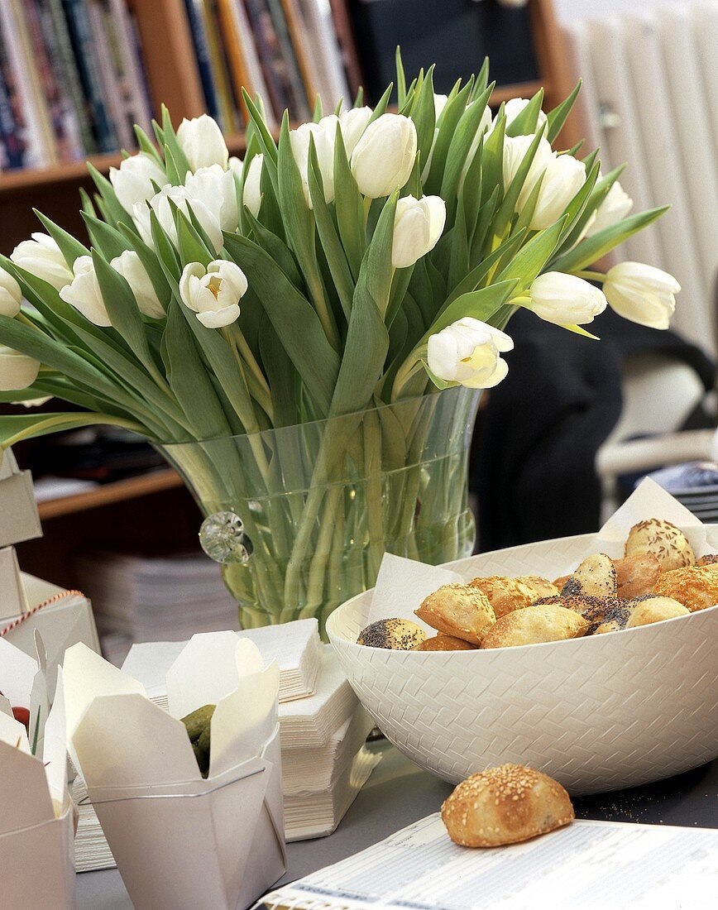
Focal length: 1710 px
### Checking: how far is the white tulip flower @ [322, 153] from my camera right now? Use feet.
4.0 ft.

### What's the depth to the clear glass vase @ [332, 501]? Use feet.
4.3 ft.

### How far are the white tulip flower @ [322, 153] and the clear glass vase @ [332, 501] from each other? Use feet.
0.9 ft.

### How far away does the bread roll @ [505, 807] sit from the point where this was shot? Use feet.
3.4 ft.

